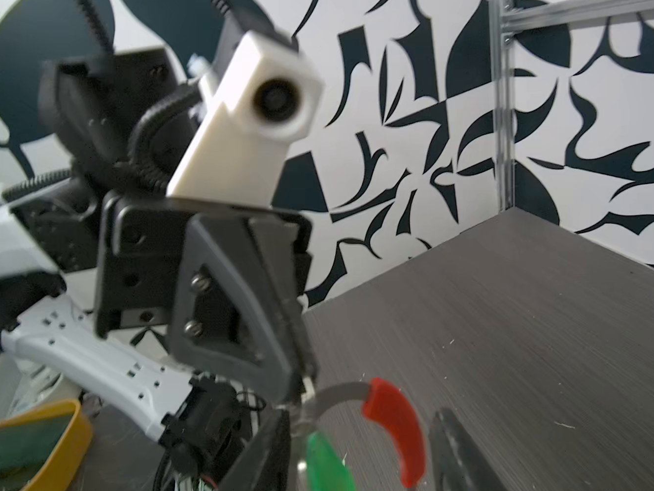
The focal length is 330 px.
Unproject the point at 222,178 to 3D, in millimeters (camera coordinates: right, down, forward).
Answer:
(-50, -31, 167)

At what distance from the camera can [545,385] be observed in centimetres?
44.1

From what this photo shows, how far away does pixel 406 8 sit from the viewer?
24.27 inches

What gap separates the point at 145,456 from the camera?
1.864 feet

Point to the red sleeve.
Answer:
(397, 428)

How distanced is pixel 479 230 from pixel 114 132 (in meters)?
0.77

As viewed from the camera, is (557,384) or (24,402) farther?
(24,402)

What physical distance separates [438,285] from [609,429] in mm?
343

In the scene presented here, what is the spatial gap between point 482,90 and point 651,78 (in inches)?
12.62

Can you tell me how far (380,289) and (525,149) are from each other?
0.47 metres

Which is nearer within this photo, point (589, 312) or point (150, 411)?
point (150, 411)

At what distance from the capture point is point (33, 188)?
262mm

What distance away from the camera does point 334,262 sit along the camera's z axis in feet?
2.62

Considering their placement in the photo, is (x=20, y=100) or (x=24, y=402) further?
(x=24, y=402)

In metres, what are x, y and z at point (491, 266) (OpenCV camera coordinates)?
(0.346, 0.042, 0.663)

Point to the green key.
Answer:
(330,478)

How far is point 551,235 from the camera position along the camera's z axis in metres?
0.68

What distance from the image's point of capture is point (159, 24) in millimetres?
534

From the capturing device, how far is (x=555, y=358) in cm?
46.6
